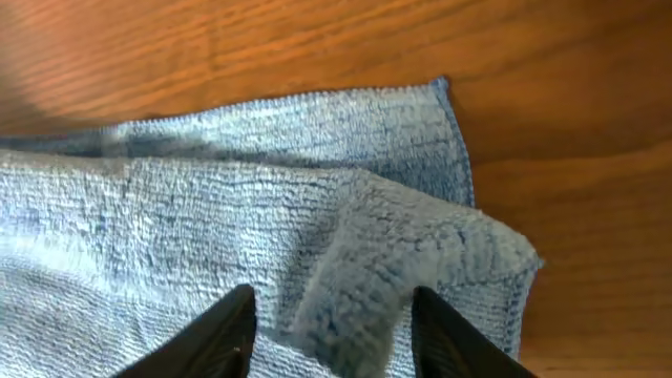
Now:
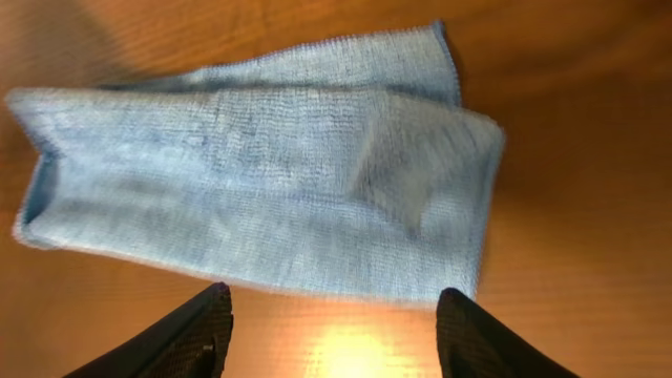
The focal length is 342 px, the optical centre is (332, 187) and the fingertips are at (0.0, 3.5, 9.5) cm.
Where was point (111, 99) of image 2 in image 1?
out of view
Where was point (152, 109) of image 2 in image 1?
[38, 176]
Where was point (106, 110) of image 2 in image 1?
out of view
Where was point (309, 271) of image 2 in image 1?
out of view
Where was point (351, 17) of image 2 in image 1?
[324, 62]
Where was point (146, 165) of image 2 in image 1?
[21, 254]
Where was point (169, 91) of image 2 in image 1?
[72, 153]
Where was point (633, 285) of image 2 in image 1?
out of view
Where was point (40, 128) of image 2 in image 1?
out of view
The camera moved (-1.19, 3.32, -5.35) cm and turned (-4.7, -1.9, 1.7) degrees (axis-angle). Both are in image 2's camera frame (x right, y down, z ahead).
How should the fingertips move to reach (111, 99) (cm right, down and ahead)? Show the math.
Same point in image 1: out of view, so can't triangulate
Depth by eye ≈ 20.2 cm
Right of the camera ≈ -13.2 cm
Down from the camera ≈ -5.3 cm
Offset = (right, down, depth) - fingertips = (-13.2, -5.3, 20.2) - (0.0, 3.5, 9.5) = (-13.2, -8.8, 10.7) cm
Is that point where the fingertips would close? no
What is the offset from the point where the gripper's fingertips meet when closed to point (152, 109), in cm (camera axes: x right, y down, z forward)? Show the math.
Same point in image 1: (38, 176)
Lens distortion: small
With the camera's turn undone = (38, 176) rotated by (4.7, 1.9, -1.7) degrees = (55, 157)
Shift in x = 55 - 152 = -97 px
Pixels from centre = 55 - 332 = -277 px
Depth = (focal length · move right - pixels from centre · move ahead) / shift = (342 · (-1.19) - (-277) · (-5.35)) / (-97) = (-406.98 - 1481.95) / (-97) = -1888.93 / (-97) = 19.5 cm
Right of the camera = (x - centre x) · depth / focal length = (152 - 332) · 19.5 / 342 = -10.3 cm
Down from the camera = (y - centre y) · depth / focal length = (109 - 187) · 19.5 / 342 = -4.4 cm
Offset = (right, down, depth) - fingertips = (-10.3, -4.4, 19.5) - (0.0, 3.5, 9.5) = (-10.3, -7.9, 10.0) cm
Is that point where the fingertips would close? no
